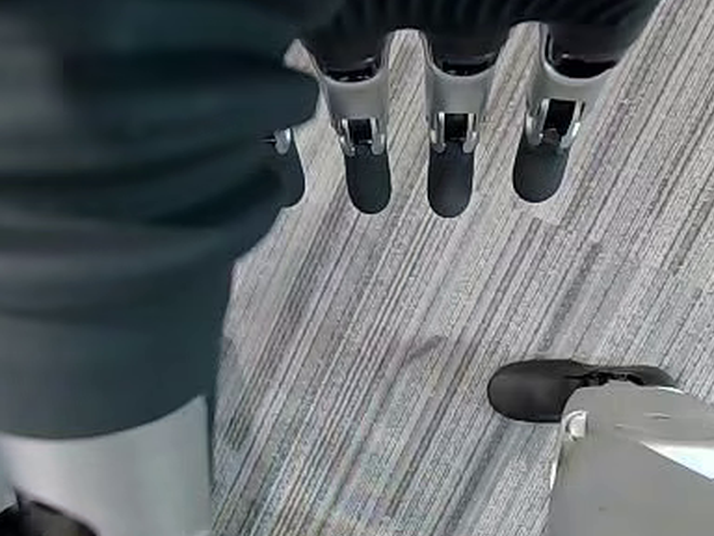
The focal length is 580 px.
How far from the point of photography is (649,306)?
0.566 meters

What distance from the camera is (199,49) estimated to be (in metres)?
0.056

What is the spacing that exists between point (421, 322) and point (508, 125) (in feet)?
0.733

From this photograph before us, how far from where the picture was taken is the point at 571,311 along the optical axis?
584 mm

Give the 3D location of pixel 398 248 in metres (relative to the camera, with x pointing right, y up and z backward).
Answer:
(0.045, 0.021, -0.644)

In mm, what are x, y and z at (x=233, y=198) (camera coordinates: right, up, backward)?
(-13, 7, -65)

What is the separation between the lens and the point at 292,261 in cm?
68.0

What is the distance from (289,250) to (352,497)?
11.38 inches

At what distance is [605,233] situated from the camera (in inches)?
23.07

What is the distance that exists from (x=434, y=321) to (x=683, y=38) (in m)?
0.363

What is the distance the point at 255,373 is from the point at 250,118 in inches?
25.20

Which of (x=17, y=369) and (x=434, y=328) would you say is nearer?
(x=17, y=369)

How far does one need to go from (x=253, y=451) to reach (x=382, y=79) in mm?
592

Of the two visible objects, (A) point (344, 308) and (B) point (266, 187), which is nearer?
(B) point (266, 187)

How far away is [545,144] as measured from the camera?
16.5 centimetres

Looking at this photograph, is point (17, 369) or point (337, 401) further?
point (337, 401)

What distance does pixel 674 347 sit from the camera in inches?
21.90

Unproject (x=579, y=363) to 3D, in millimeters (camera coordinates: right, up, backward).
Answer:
(221, -95, -567)

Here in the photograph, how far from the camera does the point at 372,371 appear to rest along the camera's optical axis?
637mm

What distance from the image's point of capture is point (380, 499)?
62.0 cm

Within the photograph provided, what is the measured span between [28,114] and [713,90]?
657 mm
